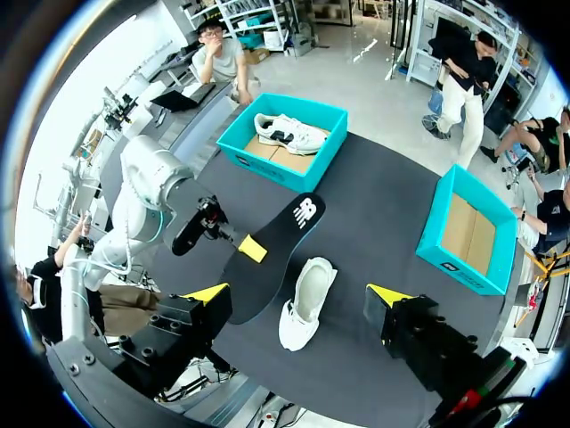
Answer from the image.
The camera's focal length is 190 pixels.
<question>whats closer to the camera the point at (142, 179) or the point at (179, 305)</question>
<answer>The point at (179, 305)</answer>
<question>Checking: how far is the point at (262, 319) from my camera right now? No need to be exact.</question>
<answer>Roughly 0.53m</answer>
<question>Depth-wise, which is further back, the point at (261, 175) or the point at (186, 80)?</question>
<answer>The point at (186, 80)</answer>
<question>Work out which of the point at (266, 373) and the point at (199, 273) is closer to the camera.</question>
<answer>The point at (266, 373)</answer>
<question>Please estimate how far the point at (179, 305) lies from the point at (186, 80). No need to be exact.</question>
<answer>Roughly 4.73m</answer>
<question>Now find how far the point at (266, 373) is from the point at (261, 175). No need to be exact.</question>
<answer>Roughly 0.71m</answer>
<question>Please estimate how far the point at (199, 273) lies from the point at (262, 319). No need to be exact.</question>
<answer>Roughly 0.29m</answer>
